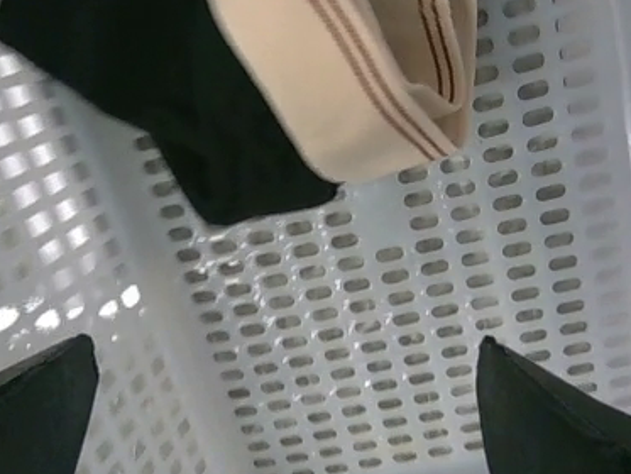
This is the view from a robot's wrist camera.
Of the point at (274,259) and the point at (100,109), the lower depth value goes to the point at (100,109).
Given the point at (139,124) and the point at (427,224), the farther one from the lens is the point at (427,224).
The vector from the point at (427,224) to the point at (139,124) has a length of 11 centimeters.
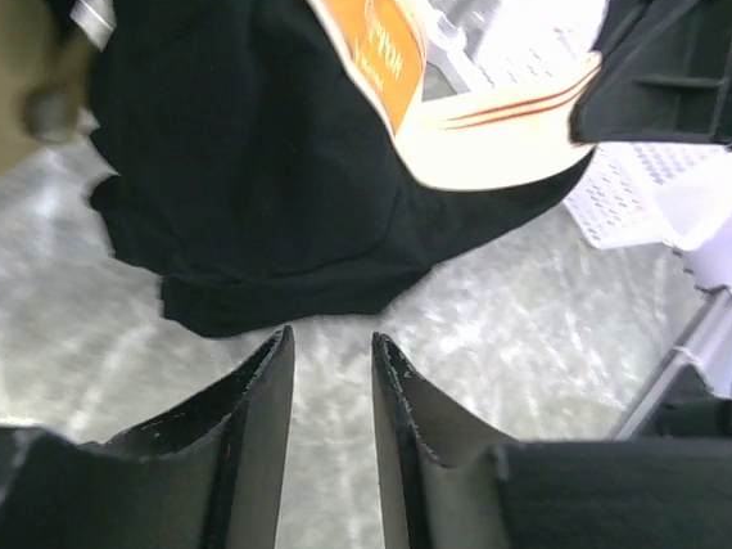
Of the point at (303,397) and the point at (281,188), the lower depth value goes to the point at (281,188).
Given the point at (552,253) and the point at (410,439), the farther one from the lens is the point at (552,253).
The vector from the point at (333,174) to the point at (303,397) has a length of 26 centimeters.
